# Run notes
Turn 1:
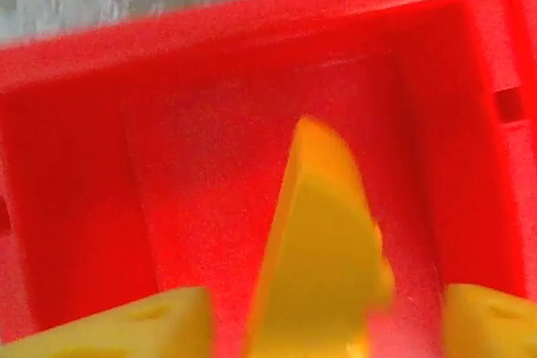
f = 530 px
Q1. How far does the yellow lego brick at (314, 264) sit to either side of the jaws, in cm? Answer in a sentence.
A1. For the fingers to line up with the yellow lego brick at (314, 264), the hand should shift 0.2 cm to the left.

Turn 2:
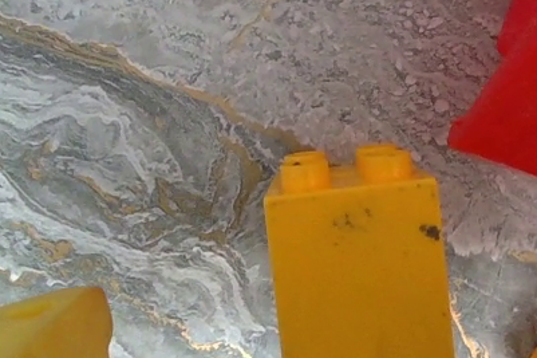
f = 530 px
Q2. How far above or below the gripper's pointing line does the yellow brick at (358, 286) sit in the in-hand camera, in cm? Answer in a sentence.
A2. Relative to where the jaws point in the wrist view, the yellow brick at (358, 286) is 0.3 cm up.

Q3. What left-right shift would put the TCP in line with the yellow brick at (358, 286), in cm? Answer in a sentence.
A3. Centering the tool tip on the yellow brick at (358, 286) calls for a sideways translation of 0.6 cm to the right.

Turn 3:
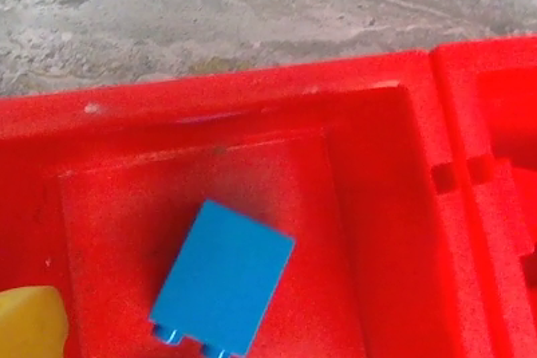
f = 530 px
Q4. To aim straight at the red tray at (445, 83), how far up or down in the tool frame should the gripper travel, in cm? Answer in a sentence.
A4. In the end effector's frame, the red tray at (445, 83)'s up/down displacement from the approach line is 2.0 cm up.

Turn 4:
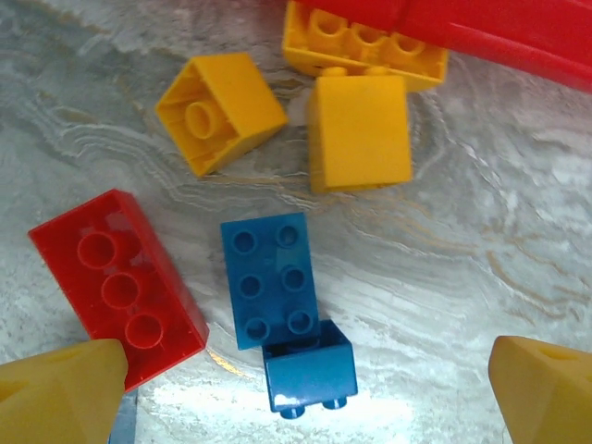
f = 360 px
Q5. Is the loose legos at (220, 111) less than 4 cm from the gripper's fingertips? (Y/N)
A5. N.

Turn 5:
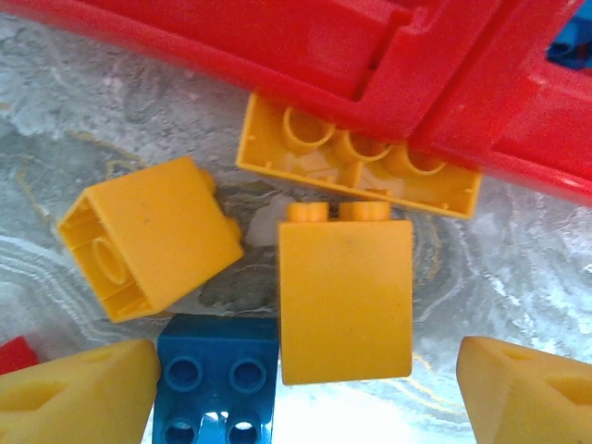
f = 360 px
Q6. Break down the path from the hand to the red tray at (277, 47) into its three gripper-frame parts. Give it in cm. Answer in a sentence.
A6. Your fingertips get to the red tray at (277, 47) if you move the hand 0.6 cm to the left, 7.2 cm up and 1.1 cm forward.

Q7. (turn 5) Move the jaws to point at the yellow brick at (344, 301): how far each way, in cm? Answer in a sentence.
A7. To point right at the yellow brick at (344, 301), I need to shift 0.9 cm to the right and 1.8 cm up.

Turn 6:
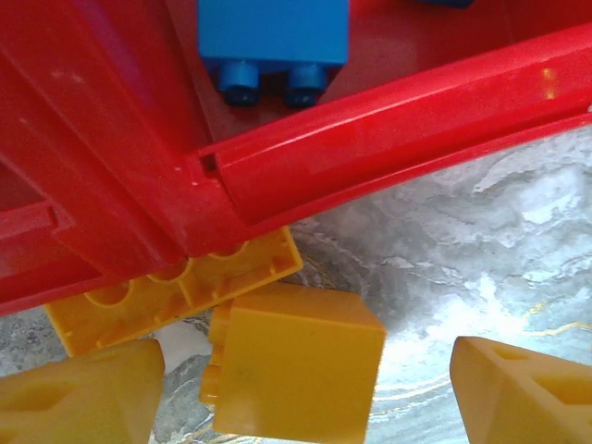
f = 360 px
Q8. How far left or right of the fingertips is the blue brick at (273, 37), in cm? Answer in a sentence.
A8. The sideways correction needed to align the end effector with the blue brick at (273, 37) is 0.7 cm to the left.

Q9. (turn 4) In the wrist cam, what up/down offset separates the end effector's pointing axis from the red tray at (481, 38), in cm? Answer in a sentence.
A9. Viewed through the wrist-mounted camera, the red tray at (481, 38) is displaced vertically from the gripper's boresight by 7.6 cm up.

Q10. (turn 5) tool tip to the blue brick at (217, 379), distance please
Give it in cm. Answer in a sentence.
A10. The Euclidean distance from the gripper fingertips to the blue brick at (217, 379) is 2.4 cm.

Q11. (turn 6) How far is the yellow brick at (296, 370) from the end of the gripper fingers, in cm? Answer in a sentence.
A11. The Euclidean distance from the gripper fingertips to the yellow brick at (296, 370) is 0.6 cm.

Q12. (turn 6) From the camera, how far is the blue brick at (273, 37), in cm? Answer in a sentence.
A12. The camera depth at the blue brick at (273, 37) is 7.6 cm.

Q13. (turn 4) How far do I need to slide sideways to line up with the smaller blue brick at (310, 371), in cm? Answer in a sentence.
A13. The lateral shift required before the jaws line up with the smaller blue brick at (310, 371) is 0.2 cm to the right.

